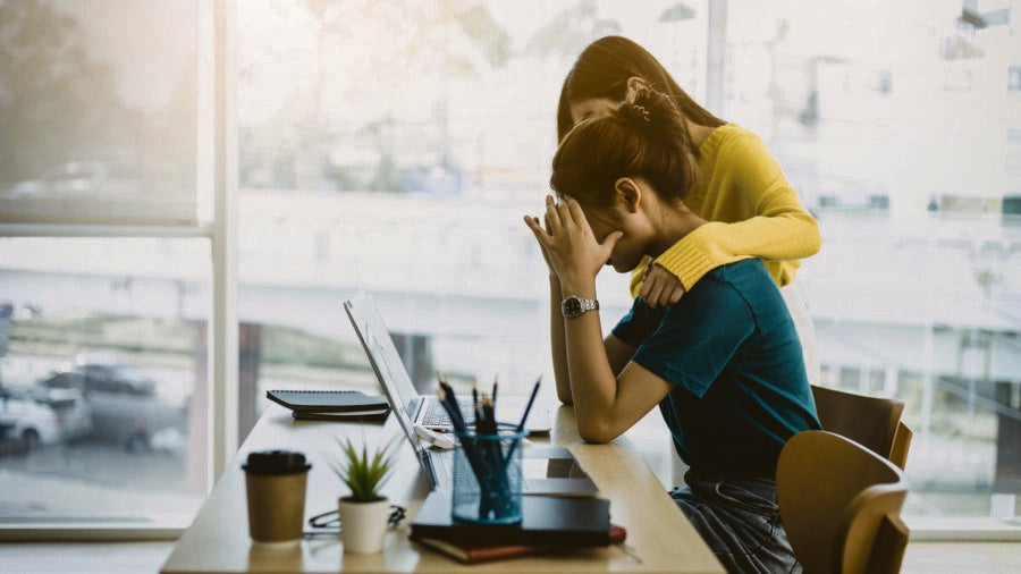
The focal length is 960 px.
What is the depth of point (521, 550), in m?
1.047
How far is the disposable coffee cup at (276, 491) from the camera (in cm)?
107.6
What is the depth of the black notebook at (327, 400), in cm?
195.6
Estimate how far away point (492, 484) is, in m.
1.101
